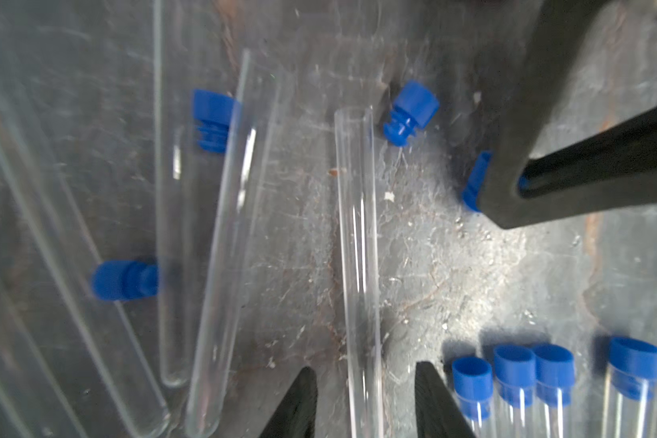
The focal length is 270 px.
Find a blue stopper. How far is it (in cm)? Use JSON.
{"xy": [416, 105], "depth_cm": 10.3}
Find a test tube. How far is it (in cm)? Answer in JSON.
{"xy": [635, 366], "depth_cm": 10.6}
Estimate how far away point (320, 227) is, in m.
0.115
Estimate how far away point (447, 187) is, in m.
0.113
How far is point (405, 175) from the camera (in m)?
0.113
